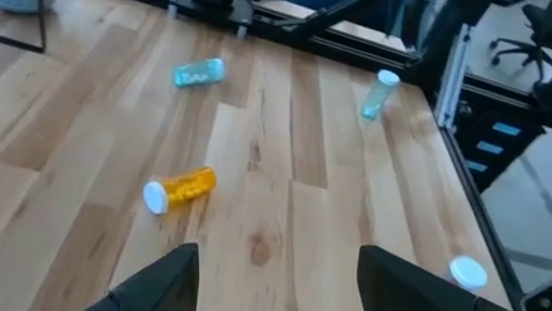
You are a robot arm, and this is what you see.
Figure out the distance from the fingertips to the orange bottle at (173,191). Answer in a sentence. That's about 25 cm.
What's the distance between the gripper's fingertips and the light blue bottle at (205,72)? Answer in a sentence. The gap is 43 cm.
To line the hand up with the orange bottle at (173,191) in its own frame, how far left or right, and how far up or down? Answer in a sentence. You'd move 8 cm left and 6 cm down.
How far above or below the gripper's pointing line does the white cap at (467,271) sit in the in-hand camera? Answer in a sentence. You need 11 cm down.
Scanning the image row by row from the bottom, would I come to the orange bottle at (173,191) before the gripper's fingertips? No.
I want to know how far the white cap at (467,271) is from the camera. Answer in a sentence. Its depth is about 31 cm.
